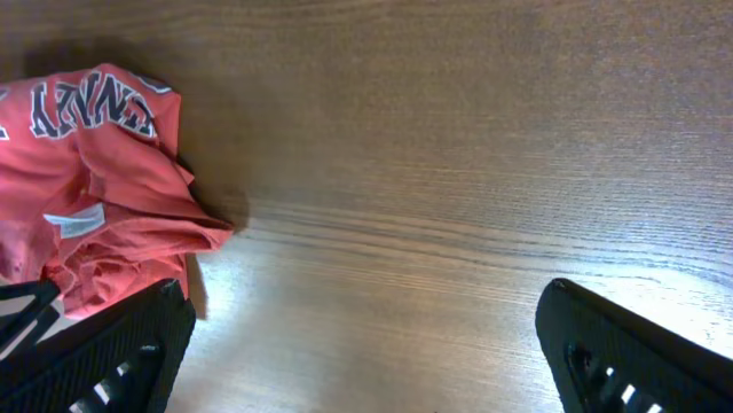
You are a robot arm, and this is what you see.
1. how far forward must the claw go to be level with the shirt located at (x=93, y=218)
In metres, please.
Around 0.205 m forward.
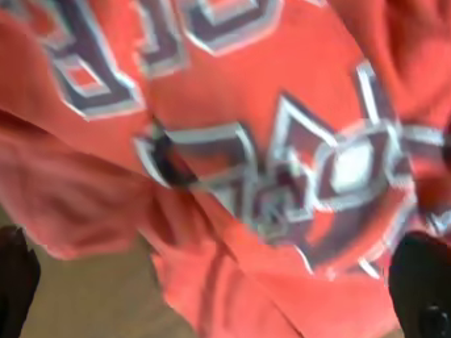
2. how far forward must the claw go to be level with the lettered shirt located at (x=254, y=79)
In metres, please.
Around 0.048 m forward.
